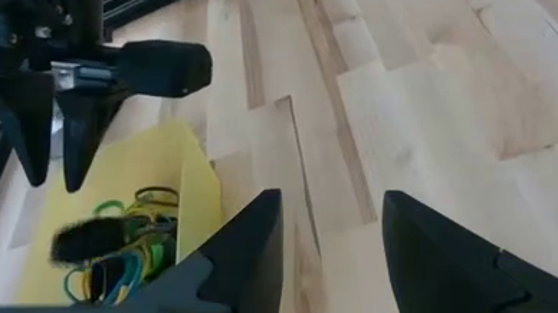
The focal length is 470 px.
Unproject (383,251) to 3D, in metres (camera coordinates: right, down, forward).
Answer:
(0.067, 0.061, 0.299)

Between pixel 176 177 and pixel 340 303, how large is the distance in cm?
18.1

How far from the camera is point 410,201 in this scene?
9.9cm

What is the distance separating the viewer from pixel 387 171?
33.3 cm

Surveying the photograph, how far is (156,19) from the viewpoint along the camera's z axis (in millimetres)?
633

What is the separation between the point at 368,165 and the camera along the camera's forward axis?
1.125 ft

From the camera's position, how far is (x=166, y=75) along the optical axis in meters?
0.245

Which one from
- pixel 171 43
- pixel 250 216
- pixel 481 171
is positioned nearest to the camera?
pixel 250 216

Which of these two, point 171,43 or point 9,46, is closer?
point 9,46

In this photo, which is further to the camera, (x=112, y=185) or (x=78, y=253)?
(x=112, y=185)

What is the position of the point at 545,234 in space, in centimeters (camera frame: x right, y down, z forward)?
(15.2, 4.5, 26.3)

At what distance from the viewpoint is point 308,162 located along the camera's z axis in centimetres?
36.9

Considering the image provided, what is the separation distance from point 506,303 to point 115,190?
38.5 cm

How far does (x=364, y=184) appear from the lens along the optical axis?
33.5 cm

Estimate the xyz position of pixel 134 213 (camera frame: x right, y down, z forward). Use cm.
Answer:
(-11.4, 4.4, 37.4)

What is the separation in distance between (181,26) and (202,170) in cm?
29.5

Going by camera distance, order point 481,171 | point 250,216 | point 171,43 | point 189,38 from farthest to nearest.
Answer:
point 189,38
point 481,171
point 171,43
point 250,216

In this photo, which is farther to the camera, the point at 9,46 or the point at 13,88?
the point at 13,88

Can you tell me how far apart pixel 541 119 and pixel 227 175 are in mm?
241

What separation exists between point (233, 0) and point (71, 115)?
35.4 cm

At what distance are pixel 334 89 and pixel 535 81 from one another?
158 mm

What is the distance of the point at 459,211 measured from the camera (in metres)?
0.293

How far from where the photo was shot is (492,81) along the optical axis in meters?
0.342
